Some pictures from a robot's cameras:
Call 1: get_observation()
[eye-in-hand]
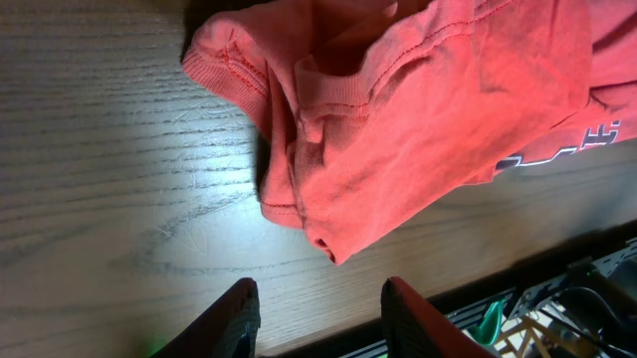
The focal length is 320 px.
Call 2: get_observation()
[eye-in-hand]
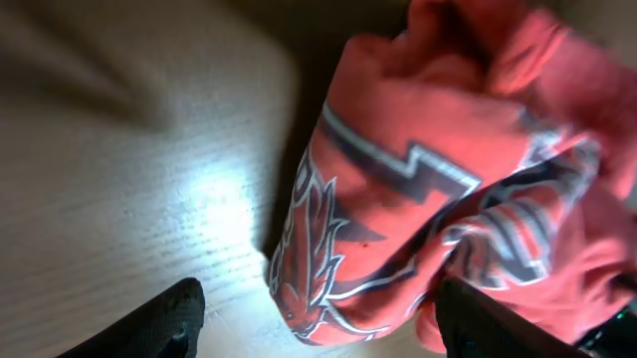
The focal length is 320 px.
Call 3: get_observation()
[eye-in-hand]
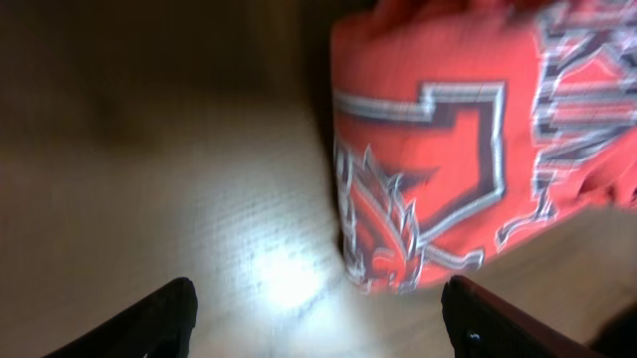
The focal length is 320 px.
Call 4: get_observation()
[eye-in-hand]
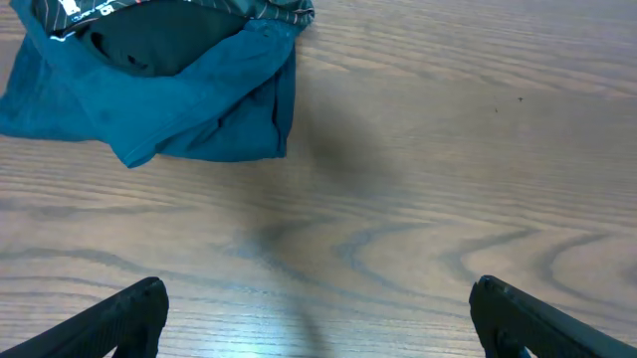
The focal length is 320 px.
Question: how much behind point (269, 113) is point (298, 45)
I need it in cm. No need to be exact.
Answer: 9

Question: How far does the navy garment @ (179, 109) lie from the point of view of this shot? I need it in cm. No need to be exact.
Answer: 27

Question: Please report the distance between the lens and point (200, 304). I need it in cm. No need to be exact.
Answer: 30

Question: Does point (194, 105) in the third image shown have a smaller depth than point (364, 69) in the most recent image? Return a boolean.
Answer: true

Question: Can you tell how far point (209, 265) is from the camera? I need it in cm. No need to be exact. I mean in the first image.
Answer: 21

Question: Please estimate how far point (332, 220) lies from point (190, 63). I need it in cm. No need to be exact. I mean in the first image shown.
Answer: 10

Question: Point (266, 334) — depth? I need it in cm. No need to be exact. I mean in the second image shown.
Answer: 20

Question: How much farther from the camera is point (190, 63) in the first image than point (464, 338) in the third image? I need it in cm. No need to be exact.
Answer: 5

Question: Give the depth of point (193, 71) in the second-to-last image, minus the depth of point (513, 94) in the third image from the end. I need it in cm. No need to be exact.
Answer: 3

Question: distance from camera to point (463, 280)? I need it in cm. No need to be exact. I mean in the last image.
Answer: 32

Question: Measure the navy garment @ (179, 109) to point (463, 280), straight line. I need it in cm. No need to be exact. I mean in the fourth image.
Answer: 31

